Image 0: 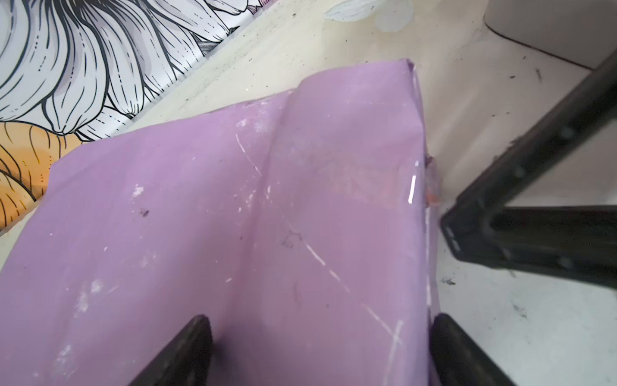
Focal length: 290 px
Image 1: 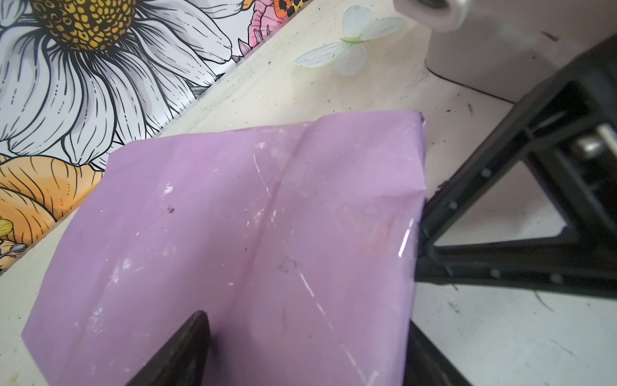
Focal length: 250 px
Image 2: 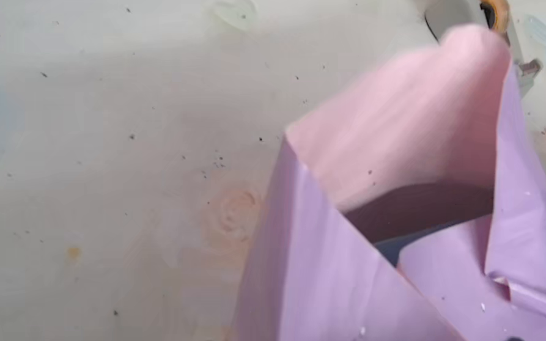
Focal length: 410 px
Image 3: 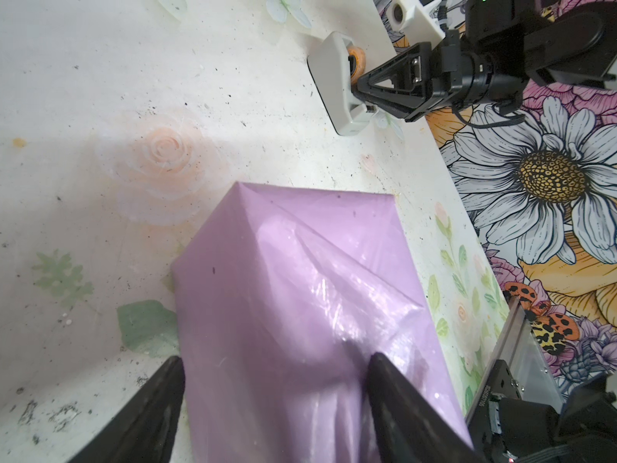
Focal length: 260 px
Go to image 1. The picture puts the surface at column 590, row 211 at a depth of 7.7 centimeters.
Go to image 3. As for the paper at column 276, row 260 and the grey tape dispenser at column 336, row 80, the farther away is the grey tape dispenser.
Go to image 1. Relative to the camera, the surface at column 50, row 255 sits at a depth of 27.0 centimeters.
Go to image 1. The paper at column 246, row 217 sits 11.2 centimeters from the camera.
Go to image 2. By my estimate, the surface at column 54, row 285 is 24.7 centimeters from the camera.
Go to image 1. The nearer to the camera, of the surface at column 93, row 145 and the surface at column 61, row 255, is the surface at column 61, row 255.
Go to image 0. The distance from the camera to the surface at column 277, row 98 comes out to 13.0 centimeters.
